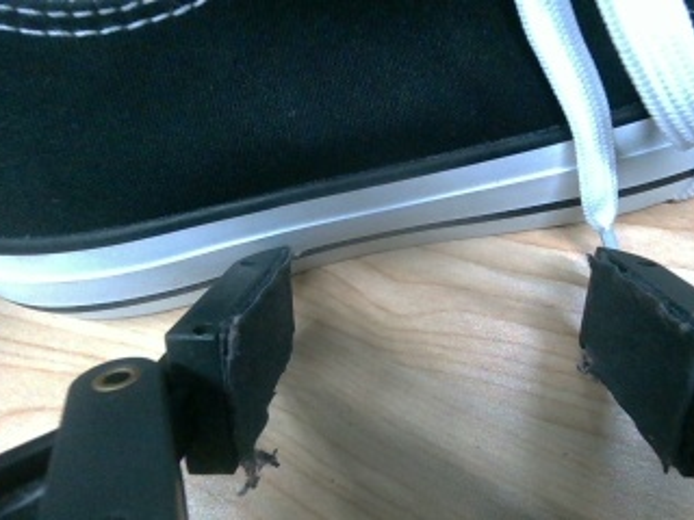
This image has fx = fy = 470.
Prompt: checking depth order, the point at (139,466) or the point at (116,211) nearer the camera?
Options: the point at (139,466) | the point at (116,211)
Response: the point at (139,466)

Prompt: is the point at (567,165) further away than 7 cm from cam
Options: No | Yes
Response: Yes

Prompt: How much distance separates the camera from the point at (103,154)?
Options: 8.1 cm | 12.0 cm | 17.8 cm
Response: 8.1 cm

